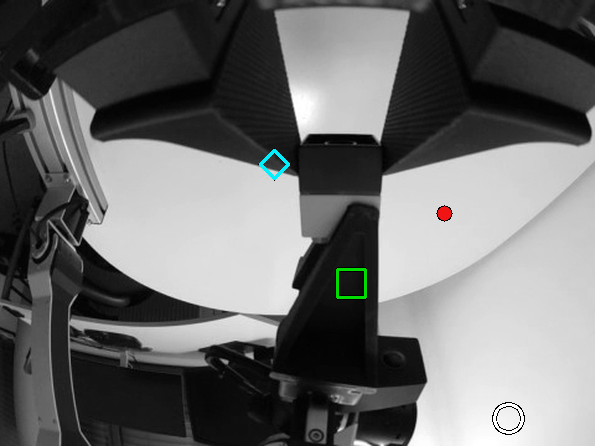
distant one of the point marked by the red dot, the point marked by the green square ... the point marked by the red dot
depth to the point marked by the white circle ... 17.5 in
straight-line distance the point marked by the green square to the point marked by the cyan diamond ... 2.2 in
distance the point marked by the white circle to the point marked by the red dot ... 23.5 in
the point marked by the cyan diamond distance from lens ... 3.4 in
